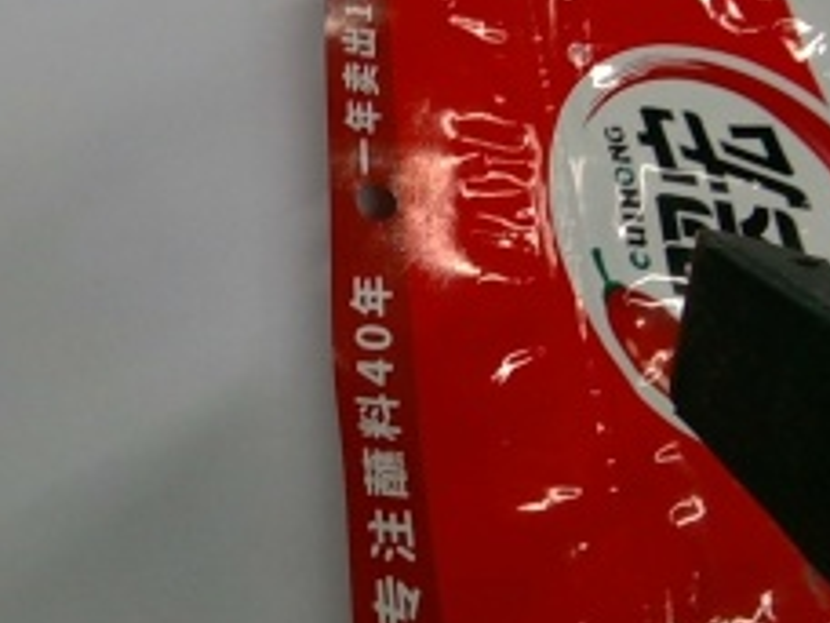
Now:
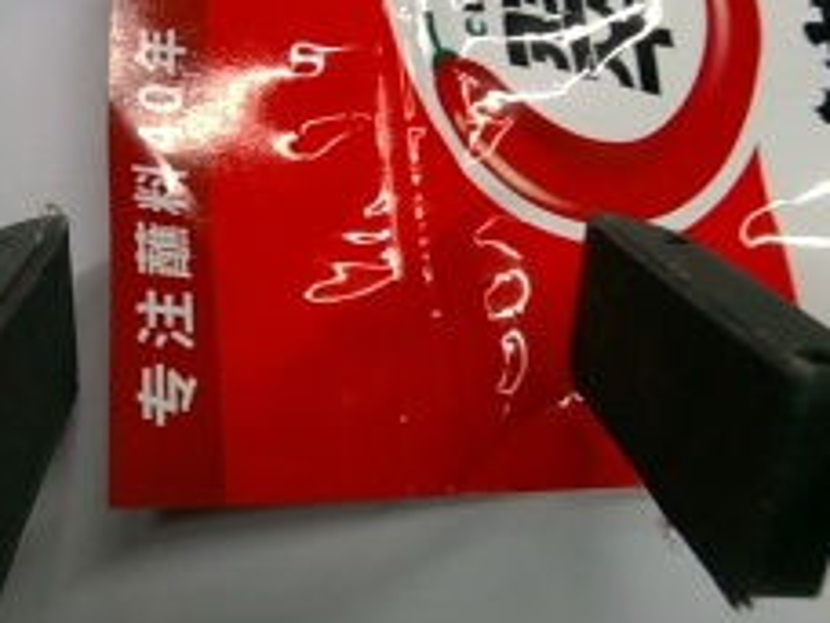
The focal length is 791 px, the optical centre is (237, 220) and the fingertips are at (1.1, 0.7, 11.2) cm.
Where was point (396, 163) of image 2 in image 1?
[576, 389]
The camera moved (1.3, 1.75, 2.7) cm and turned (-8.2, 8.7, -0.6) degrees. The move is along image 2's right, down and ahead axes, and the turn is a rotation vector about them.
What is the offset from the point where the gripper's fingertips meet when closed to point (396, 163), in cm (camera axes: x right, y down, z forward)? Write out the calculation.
In image 1: (576, 389)
Lens distortion: small
With the camera's turn undone = (576, 389) rotated by (8.2, -8.7, 0.6) degrees = (435, 270)
Shift in y = 270 − 163 = 107 px
Pixels from centre = 270 − 220 = 50 px
Depth = (focal length × move down − pixels from centre × move ahead) / shift = (791 × 1.75 − 50 × 2.7) / 107 = (1384.25 − 135) / 107 = 1249.25 / 107 = 11.7 cm
Right of the camera = (x − centre x) × depth / focal length = (396 − 237) × 11.7 / 791 = 2.4 cm
Down from the camera = (y − centre y) × depth / focal length = (163 − 220) × 11.7 / 791 = -0.8 cm
Offset = (right, down, depth) − fingertips = (2.4, -0.8, 11.7) − (1.1, 0.7, 11.2) = (1.3, -1.5, 0.5) cm
Would the fingertips close on that exact spot? maybe
